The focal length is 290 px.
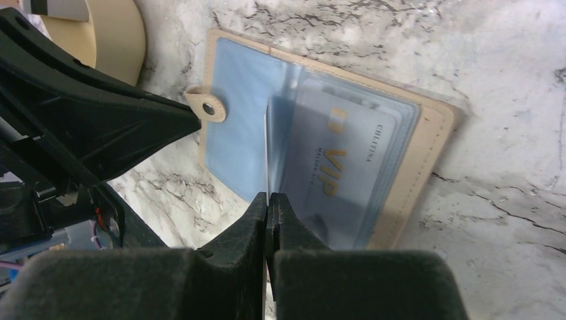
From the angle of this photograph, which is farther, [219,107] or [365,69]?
[219,107]

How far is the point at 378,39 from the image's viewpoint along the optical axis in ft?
0.413

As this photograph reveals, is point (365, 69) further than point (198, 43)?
No

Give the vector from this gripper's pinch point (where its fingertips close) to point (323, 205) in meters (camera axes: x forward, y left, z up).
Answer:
(0.008, -0.028, -0.005)

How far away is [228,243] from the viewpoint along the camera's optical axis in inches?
3.21

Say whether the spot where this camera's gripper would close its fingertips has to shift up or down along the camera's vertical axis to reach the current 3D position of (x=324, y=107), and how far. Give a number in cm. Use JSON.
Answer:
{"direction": "up", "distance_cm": 4.5}

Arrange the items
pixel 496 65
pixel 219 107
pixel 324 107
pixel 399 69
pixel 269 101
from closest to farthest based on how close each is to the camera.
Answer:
pixel 496 65 < pixel 399 69 < pixel 324 107 < pixel 269 101 < pixel 219 107

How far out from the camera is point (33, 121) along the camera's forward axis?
15.5 cm

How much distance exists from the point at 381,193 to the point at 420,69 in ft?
0.186

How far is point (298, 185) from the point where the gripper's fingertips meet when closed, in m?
0.022

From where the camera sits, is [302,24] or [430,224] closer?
[430,224]

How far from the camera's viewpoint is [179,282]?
31 millimetres

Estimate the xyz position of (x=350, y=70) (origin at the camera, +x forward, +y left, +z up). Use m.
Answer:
(0.138, -0.031, 0.044)

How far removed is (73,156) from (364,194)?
0.171 metres

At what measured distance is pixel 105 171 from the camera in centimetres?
19.5

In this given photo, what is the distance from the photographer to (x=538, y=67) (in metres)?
0.095

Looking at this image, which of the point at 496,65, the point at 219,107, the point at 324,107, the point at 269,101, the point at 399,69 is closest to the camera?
the point at 496,65

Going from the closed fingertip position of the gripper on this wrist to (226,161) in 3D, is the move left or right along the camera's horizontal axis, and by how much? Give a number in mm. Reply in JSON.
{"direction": "left", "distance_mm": 34}

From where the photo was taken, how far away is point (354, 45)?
0.133 metres

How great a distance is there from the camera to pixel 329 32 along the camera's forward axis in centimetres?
14.0

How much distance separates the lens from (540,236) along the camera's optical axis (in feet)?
0.341

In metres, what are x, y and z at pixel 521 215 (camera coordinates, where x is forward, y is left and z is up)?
(0.106, -0.088, -0.020)

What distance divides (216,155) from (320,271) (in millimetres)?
187

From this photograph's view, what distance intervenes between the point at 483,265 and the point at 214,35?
19.5 cm

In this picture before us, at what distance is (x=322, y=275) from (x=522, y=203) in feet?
0.365

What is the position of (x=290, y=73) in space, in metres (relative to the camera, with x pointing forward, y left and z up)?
(0.155, -0.003, 0.048)

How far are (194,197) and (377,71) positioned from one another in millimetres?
195
